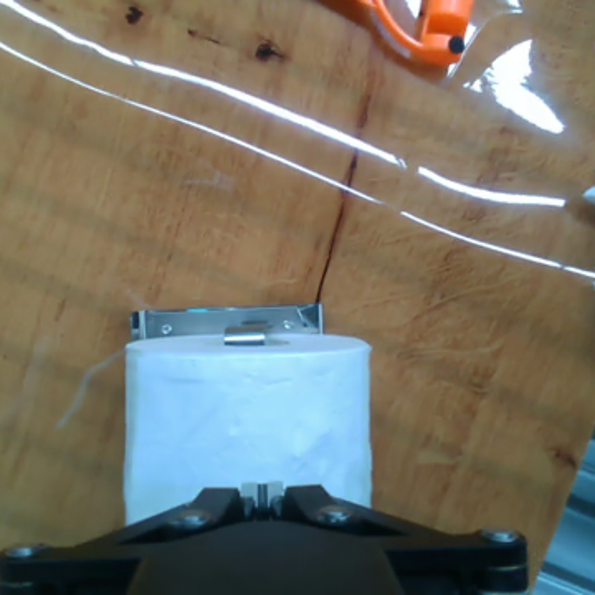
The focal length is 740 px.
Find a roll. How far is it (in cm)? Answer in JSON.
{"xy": [247, 414], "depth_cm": 28.3}
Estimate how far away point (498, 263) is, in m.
0.41
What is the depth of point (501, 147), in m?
0.41
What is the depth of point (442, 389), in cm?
40.9
